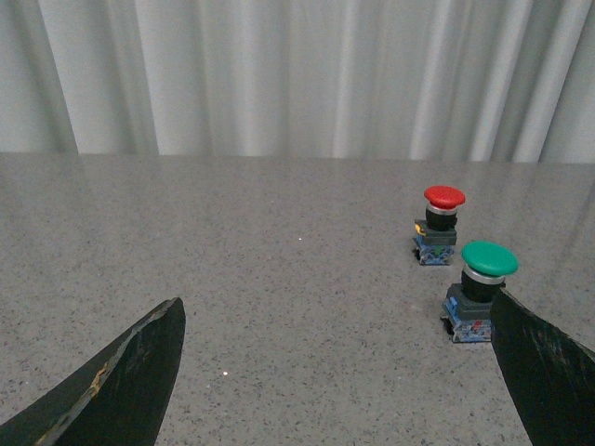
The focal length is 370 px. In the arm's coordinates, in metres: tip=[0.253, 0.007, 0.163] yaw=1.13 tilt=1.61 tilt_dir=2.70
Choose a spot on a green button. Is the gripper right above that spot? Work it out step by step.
Green button: pixel (490, 259)
Where the gripper would land: below the image
Offset right in the image ≈ 0.133 m
Offset up in the image ≈ 0.145 m
Image right, in the arm's axes = (cos(yaw), sin(yaw)) = (cos(1.13), sin(1.13)) = (0.427, 0.904)
Image up, in the arm's axes = (-sin(yaw), cos(yaw)) = (-0.904, 0.427)
Move = offset right * image right + offset up * image up = 0.133 * (0.427, 0.904) + 0.145 * (-0.904, 0.427) = (-0.074, 0.182) m
Goal = tip + move = (0.253, 0.007) + (-0.074, 0.182) = (0.179, 0.189) m
Distance to move = sqrt((-0.074)^2 + 0.182^2) = 0.196 m
Lined up (within 0.02 m)? 0.196 >= 0.02, so no
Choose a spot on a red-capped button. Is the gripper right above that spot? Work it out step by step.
Red-capped button: pixel (442, 197)
Where the gripper would land: below the image
Offset right in the image ≈ 0.132 m
Offset up in the image ≈ 0.248 m
Image right, in the arm's axes = (cos(yaw), sin(yaw)) = (cos(1.13), sin(1.13)) = (0.427, 0.904)
Image up, in the arm's axes = (-sin(yaw), cos(yaw)) = (-0.904, 0.427)
Move = offset right * image right + offset up * image up = 0.132 * (0.427, 0.904) + 0.248 * (-0.904, 0.427) = (-0.168, 0.225) m
Goal = tip + move = (0.253, 0.007) + (-0.168, 0.225) = (0.085, 0.232) m
Distance to move = sqrt((-0.168)^2 + 0.225^2) = 0.281 m
Lined up (within 0.02 m)? 0.281 >= 0.02, so no
